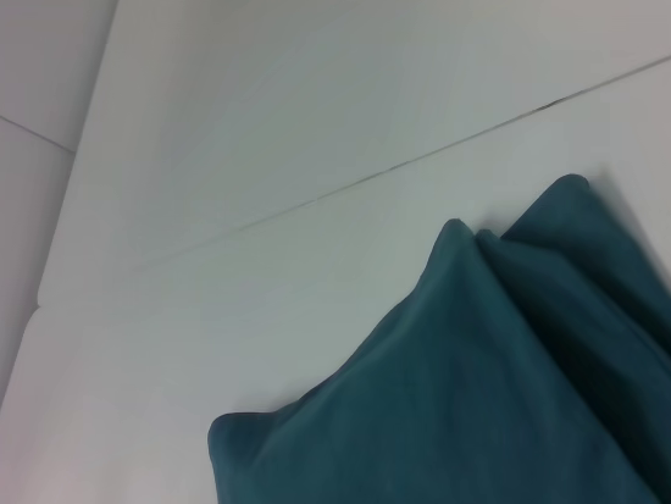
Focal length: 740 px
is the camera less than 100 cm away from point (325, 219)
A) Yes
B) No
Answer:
A
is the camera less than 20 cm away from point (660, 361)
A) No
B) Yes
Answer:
A
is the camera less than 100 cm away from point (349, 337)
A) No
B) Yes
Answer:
B
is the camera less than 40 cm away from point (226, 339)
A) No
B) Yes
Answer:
A
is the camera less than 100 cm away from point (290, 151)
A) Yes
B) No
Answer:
A
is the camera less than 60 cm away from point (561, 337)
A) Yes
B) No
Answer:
A
